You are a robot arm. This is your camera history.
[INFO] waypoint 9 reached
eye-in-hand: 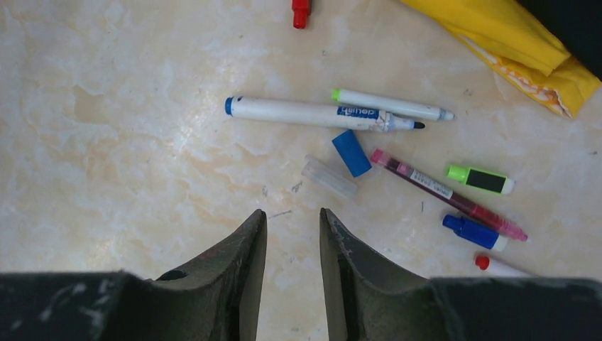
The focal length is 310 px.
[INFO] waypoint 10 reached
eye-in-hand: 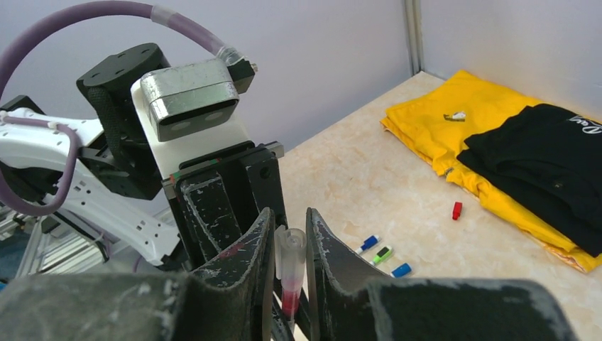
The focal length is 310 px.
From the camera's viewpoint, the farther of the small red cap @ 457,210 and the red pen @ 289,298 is the small red cap.
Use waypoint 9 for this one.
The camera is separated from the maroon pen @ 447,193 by 8 inches.
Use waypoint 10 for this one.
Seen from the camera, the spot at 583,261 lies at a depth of 17 inches.
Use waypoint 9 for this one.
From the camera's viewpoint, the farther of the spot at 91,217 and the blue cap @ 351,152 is the spot at 91,217.
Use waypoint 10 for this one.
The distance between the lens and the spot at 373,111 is 33 inches.
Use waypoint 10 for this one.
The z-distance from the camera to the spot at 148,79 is 5 inches.
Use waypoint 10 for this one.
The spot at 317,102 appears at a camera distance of 34 inches.
